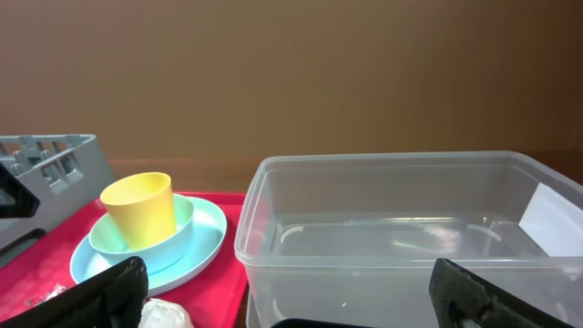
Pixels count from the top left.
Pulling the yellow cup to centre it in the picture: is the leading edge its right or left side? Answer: Right.
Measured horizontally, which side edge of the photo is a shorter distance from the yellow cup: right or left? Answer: Left.
